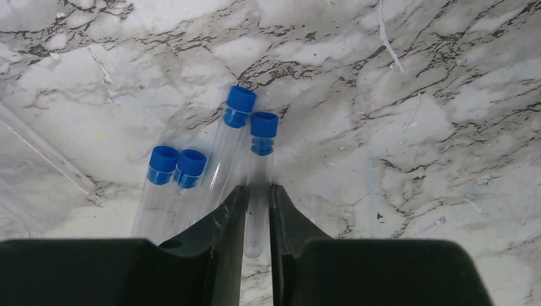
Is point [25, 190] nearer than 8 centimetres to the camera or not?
no
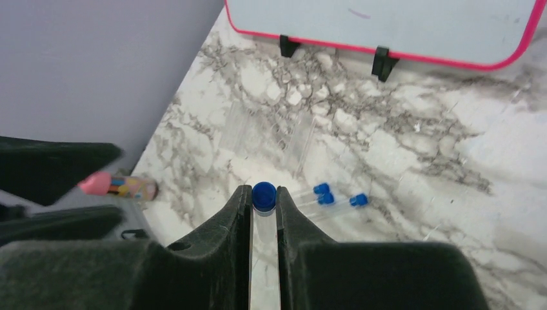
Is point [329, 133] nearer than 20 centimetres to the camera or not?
no
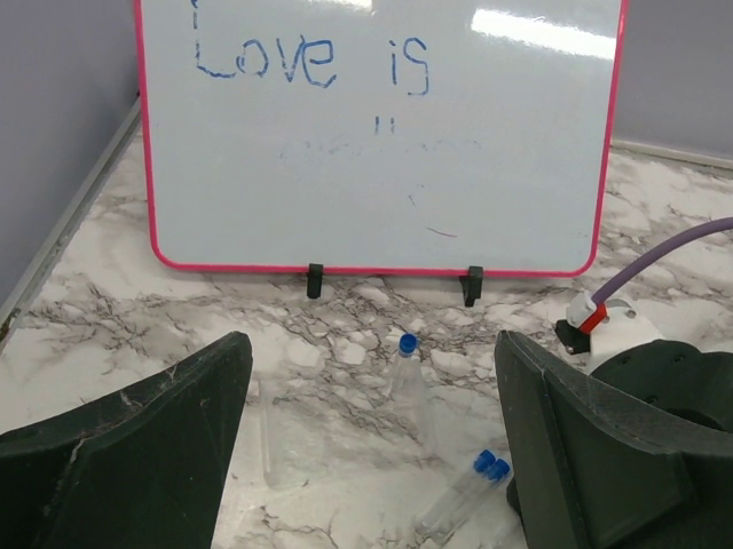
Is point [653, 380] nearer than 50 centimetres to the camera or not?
yes
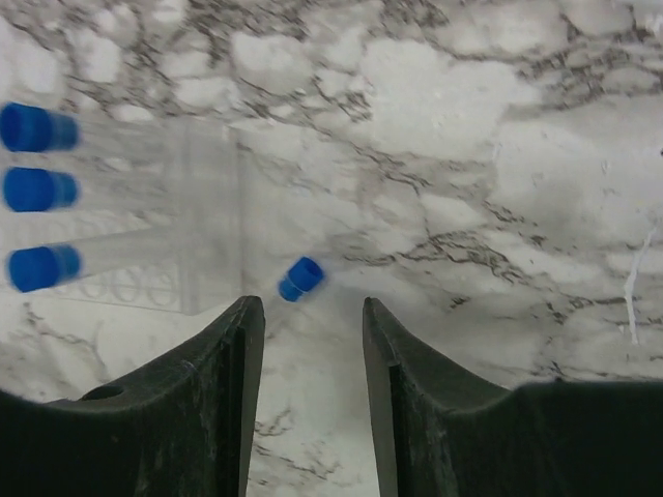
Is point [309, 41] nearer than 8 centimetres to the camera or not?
no
